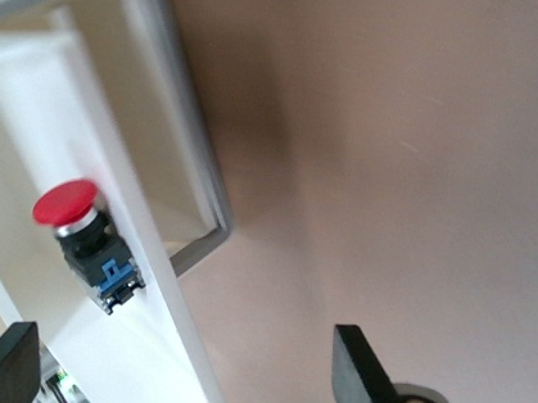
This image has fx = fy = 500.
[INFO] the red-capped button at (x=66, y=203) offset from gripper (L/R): left 7.7 centimetres
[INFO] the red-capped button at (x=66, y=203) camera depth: 28.7 centimetres
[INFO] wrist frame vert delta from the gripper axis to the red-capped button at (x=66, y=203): up 2.8 centimetres
